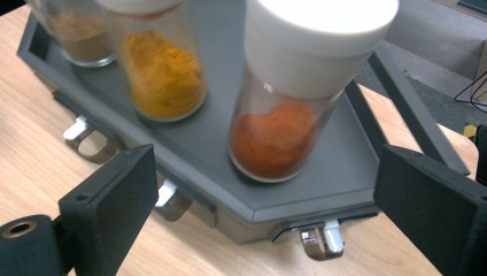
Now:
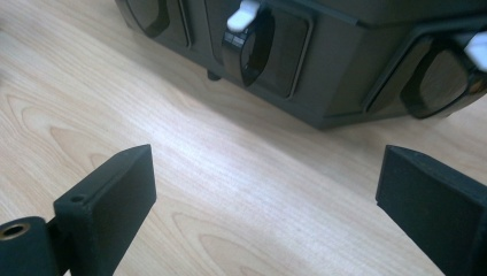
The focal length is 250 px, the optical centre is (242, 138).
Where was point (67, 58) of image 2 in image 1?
[28, 160]
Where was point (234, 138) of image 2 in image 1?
[171, 249]
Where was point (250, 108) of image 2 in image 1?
[188, 219]
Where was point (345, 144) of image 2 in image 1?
[262, 255]
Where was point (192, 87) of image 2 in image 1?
hidden
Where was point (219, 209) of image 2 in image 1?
out of view
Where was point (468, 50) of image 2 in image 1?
[323, 231]
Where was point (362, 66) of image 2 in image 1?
[255, 231]
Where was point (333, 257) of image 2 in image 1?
out of view
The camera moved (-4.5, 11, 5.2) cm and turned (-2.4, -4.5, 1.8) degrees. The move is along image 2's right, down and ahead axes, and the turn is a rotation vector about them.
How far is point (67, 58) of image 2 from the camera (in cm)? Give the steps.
Match in image 1: (28, 160)
Lens distortion: small
Without the rotation = (28, 160) rotated by (2.4, 4.5, -1.8) degrees = (61, 154)
Shift in y = 154 - 58 = 96 px
Pixels from centre = 154 - 138 = 16 px
Depth = (focal length * move down - pixels from centre * move ahead) / shift = (250 * 11 - 16 * 5.2) / 96 = (2750 - 83.2) / 96 = 2666.8 / 96 = 27.8 cm
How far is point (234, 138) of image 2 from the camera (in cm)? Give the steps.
Match in image 1: (171, 249)
Lens distortion: small
Without the rotation = (171, 249) rotated by (2.4, 4.5, -1.8) degrees = (196, 237)
Shift in y = 237 - 138 = 99 px
Pixels from centre = 237 - 138 = 99 px
Depth = (focal length * move down - pixels from centre * move ahead) / shift = (250 * 11 - 99 * 5.2) / 99 = (2750 - 514.8) / 99 = 2235.2 / 99 = 22.6 cm
